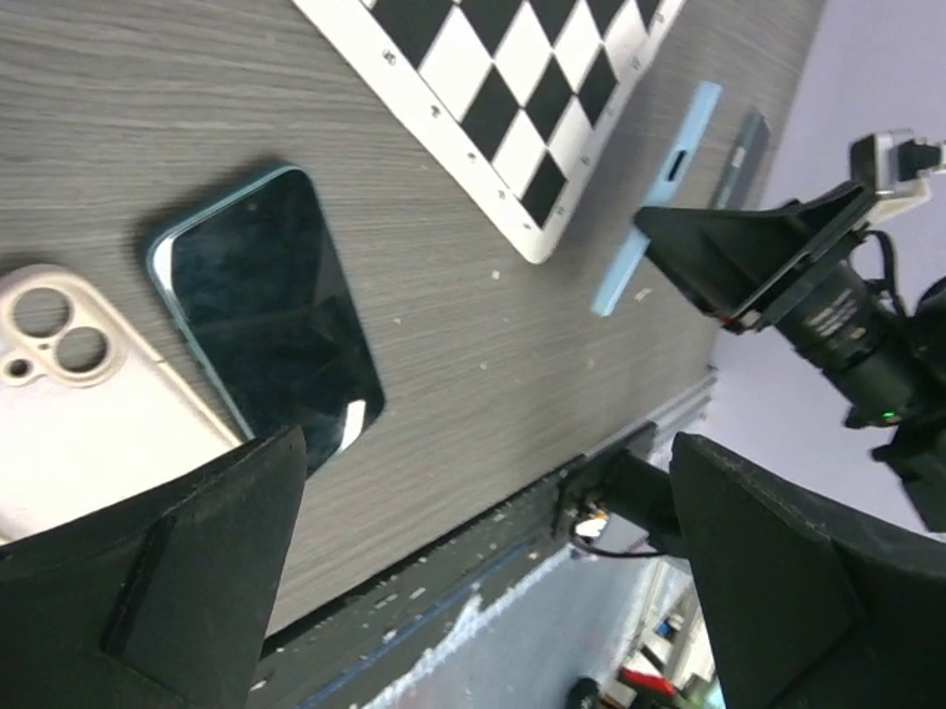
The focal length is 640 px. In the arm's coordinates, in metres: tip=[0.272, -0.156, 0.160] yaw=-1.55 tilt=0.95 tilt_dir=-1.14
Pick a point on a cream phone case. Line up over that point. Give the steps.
Cream phone case: pixel (15, 439)
Where the gripper would land: (177, 283)
Offset right in the picture ≈ -0.061 m
Offset up in the picture ≈ -0.035 m
Picture right, in the arm's axes = (cos(yaw), sin(yaw)) = (cos(-1.55), sin(-1.55)) = (0.021, -1.000)
Picture up, in the arm's axes = (-sin(yaw), cos(yaw)) = (1.000, 0.021)
Move = offset right × picture right + offset up × picture up = -0.061 × (0.021, -1.000) + (-0.035) × (1.000, 0.021) = (-0.036, 0.060) m
Goal = tip + move = (0.272, -0.156) + (-0.036, 0.060) = (0.236, -0.096) m
Distance to move = √((-0.036)² + 0.060²) = 0.070 m
Lined up to begin with (within 0.02 m)? 0.070 ≥ 0.02, so no
